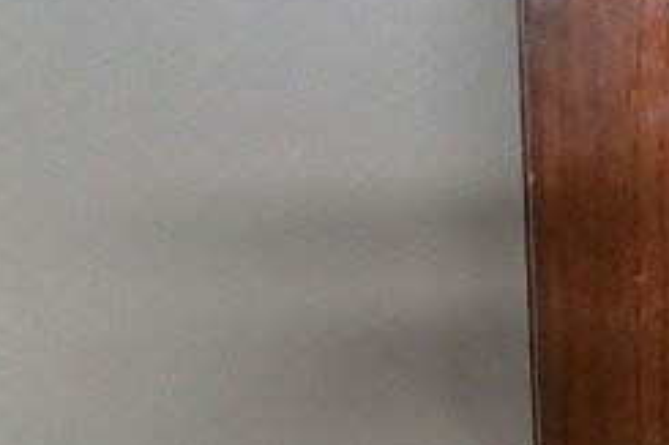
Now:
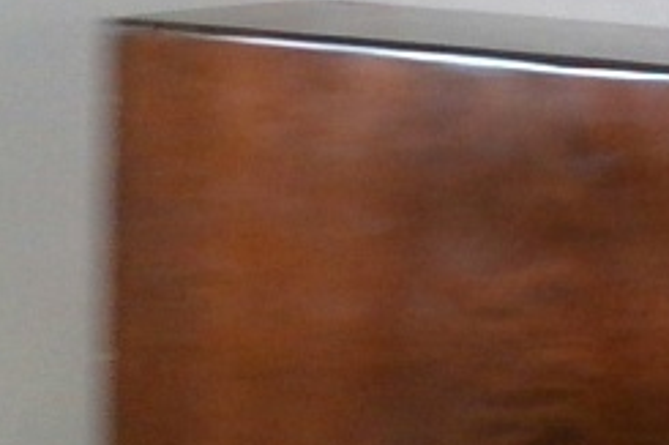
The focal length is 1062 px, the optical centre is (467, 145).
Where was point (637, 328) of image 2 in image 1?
out of view
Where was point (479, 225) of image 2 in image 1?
out of view
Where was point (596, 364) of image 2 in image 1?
out of view
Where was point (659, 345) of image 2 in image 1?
out of view
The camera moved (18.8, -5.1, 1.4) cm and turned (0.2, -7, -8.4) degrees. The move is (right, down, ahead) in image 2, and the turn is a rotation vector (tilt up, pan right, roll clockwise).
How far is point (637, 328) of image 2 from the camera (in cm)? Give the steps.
Match in image 1: out of view, so can't triangulate
Depth by eye ≈ 31.9 cm
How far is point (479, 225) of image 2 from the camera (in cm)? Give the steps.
Match in image 1: out of view, so can't triangulate
Depth by eye ≈ 32.2 cm
